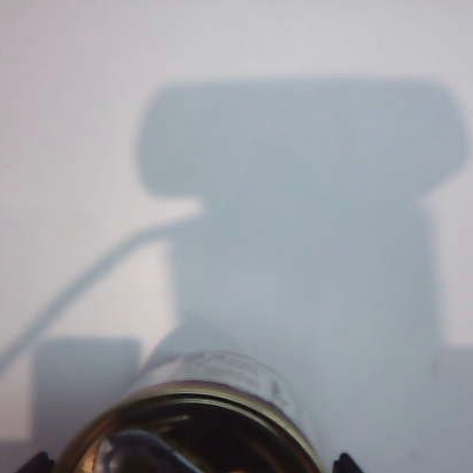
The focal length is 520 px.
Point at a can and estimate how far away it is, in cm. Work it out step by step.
Pixel: (202, 458)
Opposite edges: (65, 449), (312, 449)
Size in the image = 312 - 65 = 247 px
Actual size ≈ 4.3 cm
Depth = focal length × actual size / size in the image = 520 × 4.3 / 247 = 9.1 cm
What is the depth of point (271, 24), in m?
0.12
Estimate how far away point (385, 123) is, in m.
0.12
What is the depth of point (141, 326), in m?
0.13
